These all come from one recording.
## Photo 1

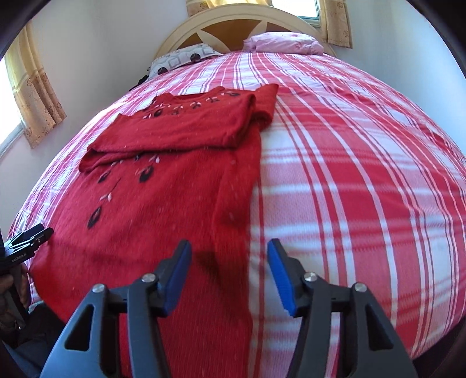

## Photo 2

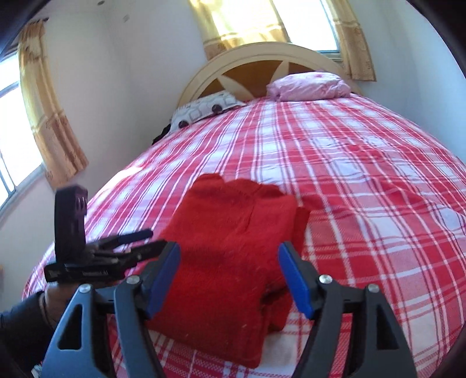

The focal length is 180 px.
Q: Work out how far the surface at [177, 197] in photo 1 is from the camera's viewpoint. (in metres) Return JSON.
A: {"value_m": 0.160}
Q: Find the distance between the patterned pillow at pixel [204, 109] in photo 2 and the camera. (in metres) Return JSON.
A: {"value_m": 1.176}
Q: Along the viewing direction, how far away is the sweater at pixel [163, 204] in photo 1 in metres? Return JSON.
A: {"value_m": 0.158}
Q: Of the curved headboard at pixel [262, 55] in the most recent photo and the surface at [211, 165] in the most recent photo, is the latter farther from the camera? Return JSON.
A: {"value": false}
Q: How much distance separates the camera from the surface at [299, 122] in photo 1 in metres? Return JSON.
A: {"value_m": 0.216}
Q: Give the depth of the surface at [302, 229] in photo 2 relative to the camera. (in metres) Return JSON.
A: {"value_m": 0.216}
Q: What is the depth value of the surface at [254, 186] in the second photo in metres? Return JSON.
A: {"value_m": 0.277}
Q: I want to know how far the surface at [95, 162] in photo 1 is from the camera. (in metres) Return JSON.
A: {"value_m": 0.261}
